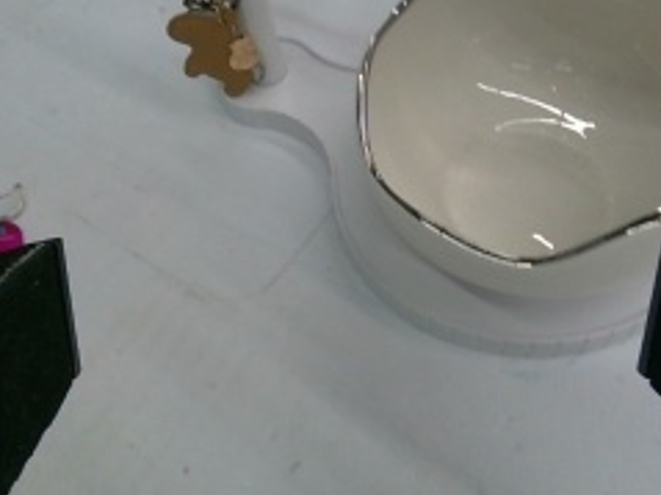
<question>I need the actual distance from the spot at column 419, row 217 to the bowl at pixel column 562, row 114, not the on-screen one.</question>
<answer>4.2 inches</answer>
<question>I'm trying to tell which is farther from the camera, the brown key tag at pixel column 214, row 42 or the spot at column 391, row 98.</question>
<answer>the brown key tag at pixel column 214, row 42</answer>
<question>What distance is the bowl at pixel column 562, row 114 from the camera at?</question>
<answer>10.5 inches</answer>
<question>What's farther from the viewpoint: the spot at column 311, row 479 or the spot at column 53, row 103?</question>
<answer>the spot at column 53, row 103</answer>
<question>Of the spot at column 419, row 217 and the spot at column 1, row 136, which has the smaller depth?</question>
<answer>the spot at column 419, row 217</answer>
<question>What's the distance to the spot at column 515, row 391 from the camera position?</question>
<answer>9.5 inches</answer>
